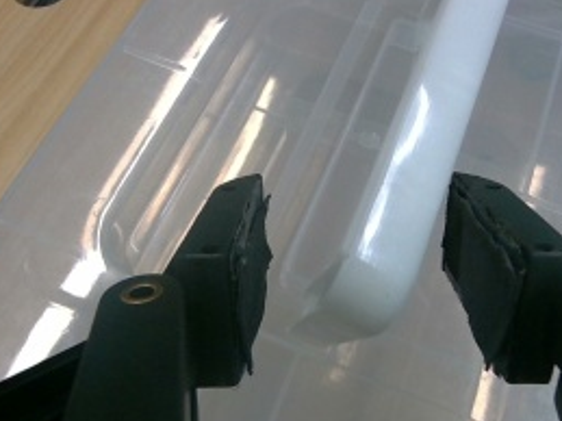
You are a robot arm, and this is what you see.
Operator: I need to know which of the point at (11, 411) and the point at (550, 24) is farther from the camera. Answer in JSON.
Robot: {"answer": "point at (550, 24)"}
Operator: I need to know which of the point at (441, 417) and the point at (61, 270) is farther from the camera. Answer in JSON.
Robot: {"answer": "point at (61, 270)"}
Operator: The point at (85, 146) is how far from the camera in inches? Answer in JSON.
Robot: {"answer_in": 13.8}
Operator: the depth at the point at (124, 205) in inches? Answer in JSON.
Robot: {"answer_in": 13.0}
Operator: what is distance between the point at (550, 24) and the point at (124, 205)
[inches] Answer in JSON.
Robot: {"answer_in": 14.3}
Operator: What depth would a depth sensor at the camera report for the point at (341, 131) in inches? Answer in JSON.
Robot: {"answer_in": 13.5}
Operator: How far off is the point at (85, 146) from the point at (341, 131) in inches? Answer in JSON.
Robot: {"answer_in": 7.3}
